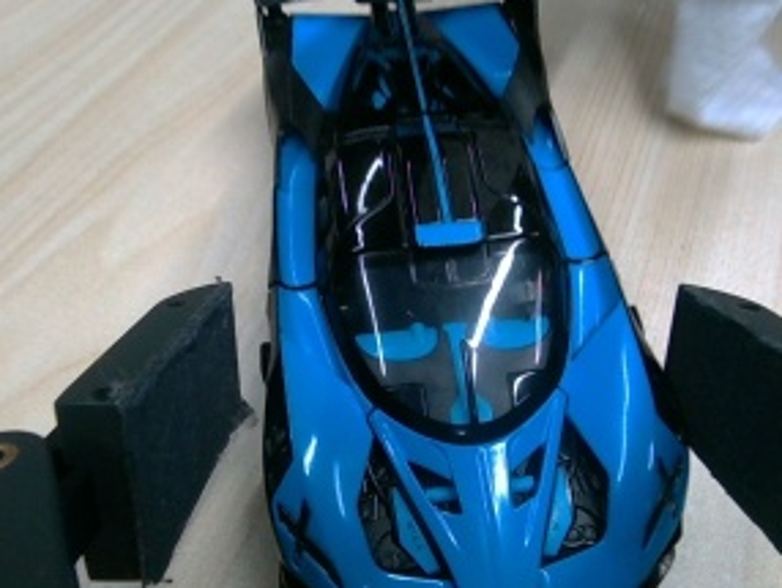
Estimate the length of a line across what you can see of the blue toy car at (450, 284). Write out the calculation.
Actual span ≈ 6.2 cm
Opposite edges: (271, 288), (616, 282)
Apparent span = √((616 - 271)² + (288 - 282)²) = 345 px
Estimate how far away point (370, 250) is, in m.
0.105
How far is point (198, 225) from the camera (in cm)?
14.4
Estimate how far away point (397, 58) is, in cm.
13.1
